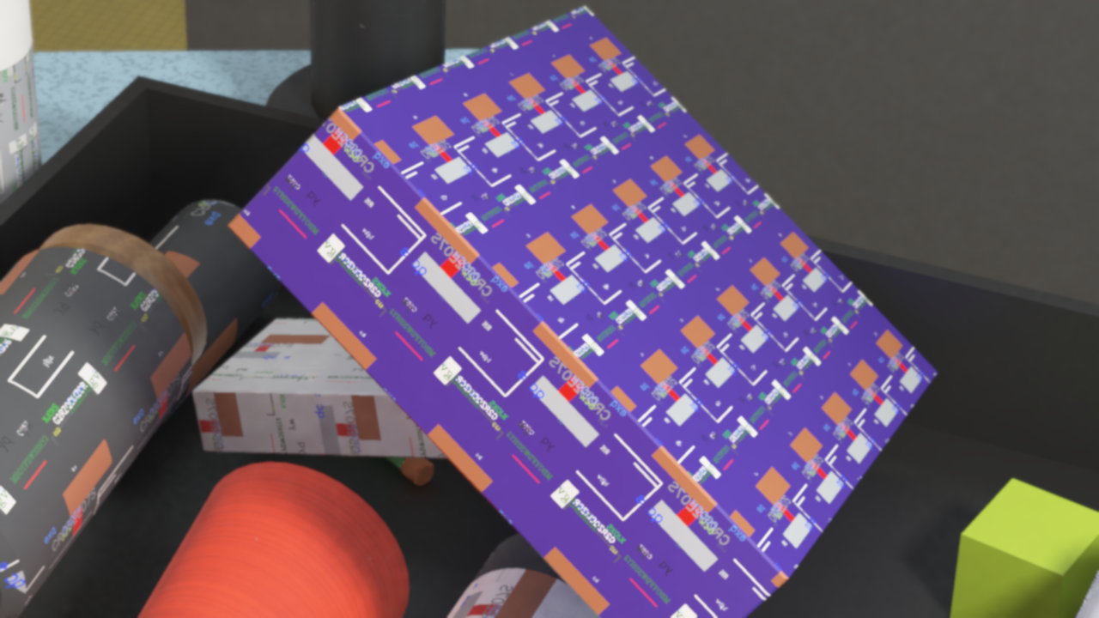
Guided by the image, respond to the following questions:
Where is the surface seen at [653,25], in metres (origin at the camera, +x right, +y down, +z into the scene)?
(0.058, -0.157, 1.685)

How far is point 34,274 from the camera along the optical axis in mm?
1094

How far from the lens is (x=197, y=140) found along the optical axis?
1.300 metres

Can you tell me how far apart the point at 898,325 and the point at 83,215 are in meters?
0.341

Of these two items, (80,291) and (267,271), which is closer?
(80,291)

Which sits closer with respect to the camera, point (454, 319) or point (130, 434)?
point (454, 319)

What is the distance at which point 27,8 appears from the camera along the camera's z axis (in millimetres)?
1231

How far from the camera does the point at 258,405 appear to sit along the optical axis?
1.157m

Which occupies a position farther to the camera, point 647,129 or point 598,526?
point 647,129

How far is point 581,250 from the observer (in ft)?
3.287

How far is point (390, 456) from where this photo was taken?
1145 millimetres

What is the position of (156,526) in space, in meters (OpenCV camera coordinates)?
(-0.150, 0.083, 1.165)

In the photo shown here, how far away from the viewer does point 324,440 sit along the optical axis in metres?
1.152

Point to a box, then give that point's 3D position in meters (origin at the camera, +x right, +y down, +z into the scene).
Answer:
(592, 318), at (0.014, 0.003, 0.965)

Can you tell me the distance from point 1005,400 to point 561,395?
12.79 inches

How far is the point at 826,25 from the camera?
65.08 inches

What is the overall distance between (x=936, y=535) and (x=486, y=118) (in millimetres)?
270

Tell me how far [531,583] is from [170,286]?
0.584 ft
